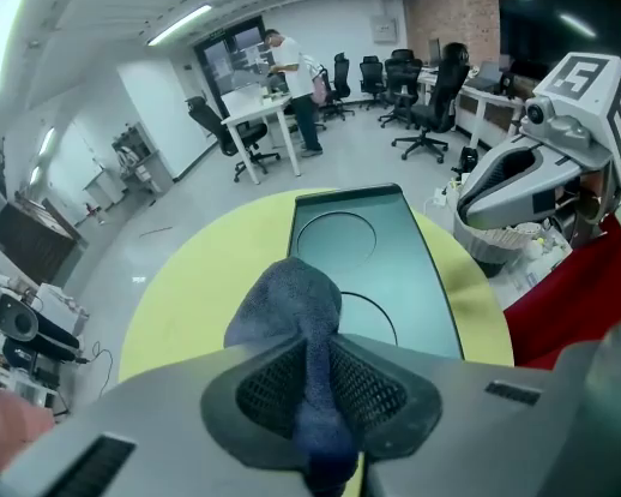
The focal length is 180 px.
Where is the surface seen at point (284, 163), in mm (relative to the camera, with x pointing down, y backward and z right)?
(-1083, -2195, -332)

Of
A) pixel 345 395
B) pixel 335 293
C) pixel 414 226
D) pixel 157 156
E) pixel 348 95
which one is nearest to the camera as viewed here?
pixel 345 395

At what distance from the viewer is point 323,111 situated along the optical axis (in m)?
3.488

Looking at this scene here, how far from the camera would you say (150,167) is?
2393 mm

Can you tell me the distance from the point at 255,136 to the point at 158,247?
171.3 cm

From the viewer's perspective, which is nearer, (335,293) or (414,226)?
(335,293)

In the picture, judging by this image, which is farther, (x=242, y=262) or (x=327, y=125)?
(x=327, y=125)

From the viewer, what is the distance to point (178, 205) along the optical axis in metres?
2.230

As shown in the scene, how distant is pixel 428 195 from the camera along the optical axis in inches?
53.23

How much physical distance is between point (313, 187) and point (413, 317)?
1.710 m

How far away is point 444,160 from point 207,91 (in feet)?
17.922

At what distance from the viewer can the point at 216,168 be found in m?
2.733

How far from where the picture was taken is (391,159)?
5.921ft

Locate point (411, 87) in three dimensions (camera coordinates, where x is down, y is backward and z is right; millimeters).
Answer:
(-2369, -1920, 1479)

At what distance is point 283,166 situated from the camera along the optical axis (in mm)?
2148

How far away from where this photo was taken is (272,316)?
4.02 inches

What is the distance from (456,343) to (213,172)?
333.6cm

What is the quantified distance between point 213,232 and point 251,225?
95 mm

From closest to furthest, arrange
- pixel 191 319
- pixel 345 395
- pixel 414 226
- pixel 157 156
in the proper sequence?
pixel 345 395 < pixel 414 226 < pixel 191 319 < pixel 157 156

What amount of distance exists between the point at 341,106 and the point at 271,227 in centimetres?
449.8

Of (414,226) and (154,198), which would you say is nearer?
(414,226)

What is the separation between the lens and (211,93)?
356.8 cm

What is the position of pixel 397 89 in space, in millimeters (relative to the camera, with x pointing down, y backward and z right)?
(-2329, -1991, 1265)
